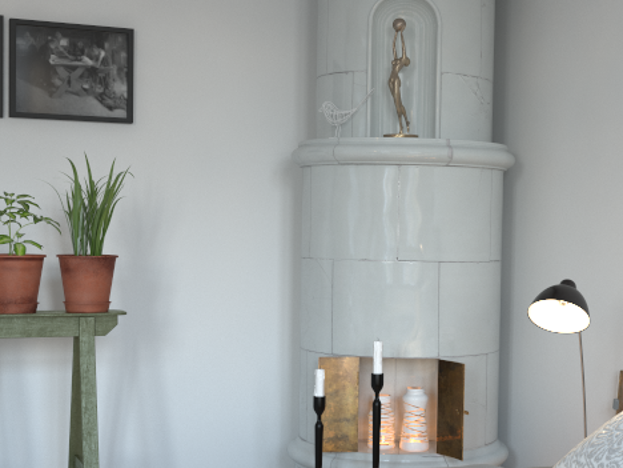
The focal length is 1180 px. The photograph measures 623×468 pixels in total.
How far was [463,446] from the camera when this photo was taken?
153 inches

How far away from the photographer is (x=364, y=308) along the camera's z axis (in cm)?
385

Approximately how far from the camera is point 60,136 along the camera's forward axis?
4.19 metres

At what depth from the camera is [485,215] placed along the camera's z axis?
393 cm

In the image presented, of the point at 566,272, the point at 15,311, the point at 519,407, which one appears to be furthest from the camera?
the point at 519,407

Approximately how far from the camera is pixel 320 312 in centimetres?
397

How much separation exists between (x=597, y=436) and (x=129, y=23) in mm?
2595

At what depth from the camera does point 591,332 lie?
3766 millimetres

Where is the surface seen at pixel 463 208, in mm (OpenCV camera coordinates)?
(502, -83, 3867)

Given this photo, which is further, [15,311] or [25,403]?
[25,403]

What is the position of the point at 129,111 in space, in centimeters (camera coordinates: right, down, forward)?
(-63, -43, 424)

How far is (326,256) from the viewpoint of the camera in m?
3.94

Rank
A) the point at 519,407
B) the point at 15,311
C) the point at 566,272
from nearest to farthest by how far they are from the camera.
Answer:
the point at 15,311
the point at 566,272
the point at 519,407

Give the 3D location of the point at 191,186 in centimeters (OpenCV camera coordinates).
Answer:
(-43, -17, 435)

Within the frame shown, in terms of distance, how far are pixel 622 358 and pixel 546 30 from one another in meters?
1.20

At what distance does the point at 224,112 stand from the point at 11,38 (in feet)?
2.55

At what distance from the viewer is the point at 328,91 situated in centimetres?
403

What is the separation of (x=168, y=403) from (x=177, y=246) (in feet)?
1.88

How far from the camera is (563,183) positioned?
394cm

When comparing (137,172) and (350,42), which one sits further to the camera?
(137,172)

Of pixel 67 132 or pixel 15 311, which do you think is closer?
pixel 15 311

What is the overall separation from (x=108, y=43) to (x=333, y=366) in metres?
1.39

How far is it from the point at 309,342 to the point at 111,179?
2.78 feet
